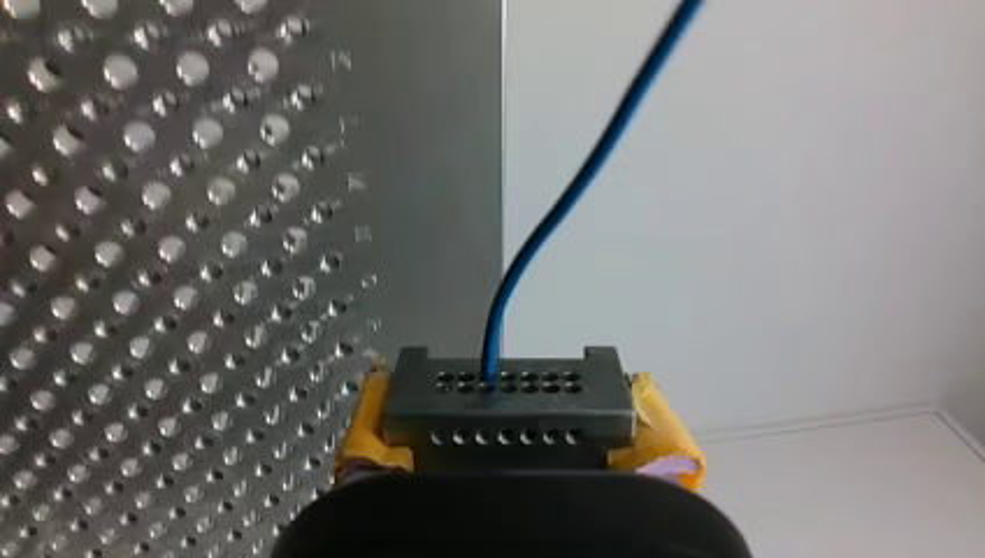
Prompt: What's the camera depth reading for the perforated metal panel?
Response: 9.1 inches

